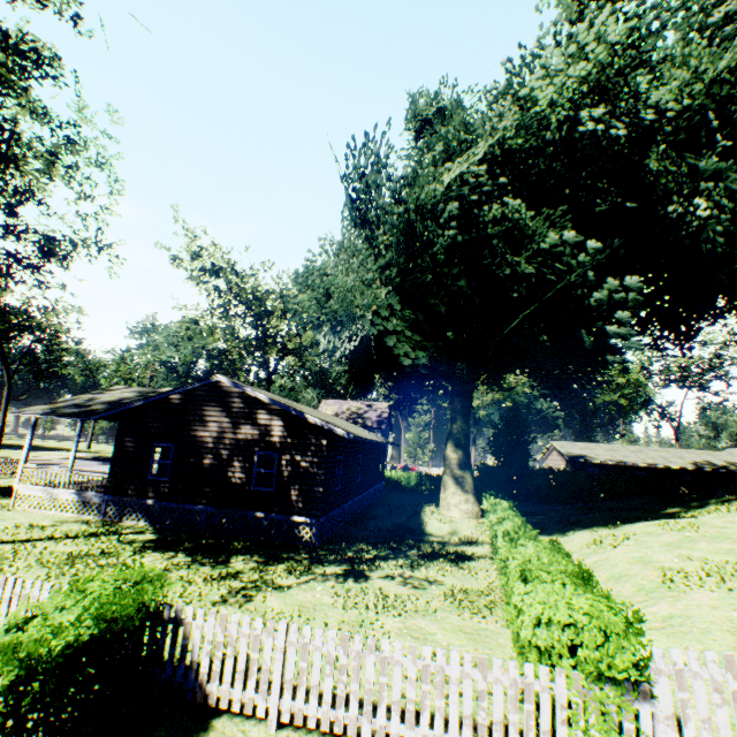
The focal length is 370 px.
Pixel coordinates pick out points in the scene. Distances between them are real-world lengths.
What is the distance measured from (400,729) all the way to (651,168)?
19090mm

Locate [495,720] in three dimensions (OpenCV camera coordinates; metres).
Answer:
(1.67, 4.61, 4.83)

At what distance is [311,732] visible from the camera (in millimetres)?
5281

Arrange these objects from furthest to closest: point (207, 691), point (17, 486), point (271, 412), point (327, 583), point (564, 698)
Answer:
point (17, 486), point (271, 412), point (327, 583), point (207, 691), point (564, 698)

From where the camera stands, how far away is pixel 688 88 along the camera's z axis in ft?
51.2

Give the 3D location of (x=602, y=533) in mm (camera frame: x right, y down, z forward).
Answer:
(10254, 7231, 16125)

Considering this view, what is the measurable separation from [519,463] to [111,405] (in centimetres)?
3276

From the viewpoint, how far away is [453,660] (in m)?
5.05

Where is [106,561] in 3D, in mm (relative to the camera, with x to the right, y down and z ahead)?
(-8109, 5970, 11406)

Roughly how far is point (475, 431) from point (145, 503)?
55307mm

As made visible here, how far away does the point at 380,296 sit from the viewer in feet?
70.3

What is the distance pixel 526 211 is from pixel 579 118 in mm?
3415

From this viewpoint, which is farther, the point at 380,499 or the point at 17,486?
the point at 380,499

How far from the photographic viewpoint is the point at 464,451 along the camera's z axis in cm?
2281

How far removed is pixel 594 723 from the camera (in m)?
4.61

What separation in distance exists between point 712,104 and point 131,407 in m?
29.7

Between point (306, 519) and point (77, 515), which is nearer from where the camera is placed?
point (306, 519)

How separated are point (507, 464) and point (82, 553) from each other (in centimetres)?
3233

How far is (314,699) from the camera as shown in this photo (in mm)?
5234

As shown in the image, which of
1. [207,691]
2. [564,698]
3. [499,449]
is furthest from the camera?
[499,449]

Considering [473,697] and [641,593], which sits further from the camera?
[641,593]

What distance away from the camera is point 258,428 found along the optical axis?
16203 millimetres

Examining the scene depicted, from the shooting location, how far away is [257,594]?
973cm
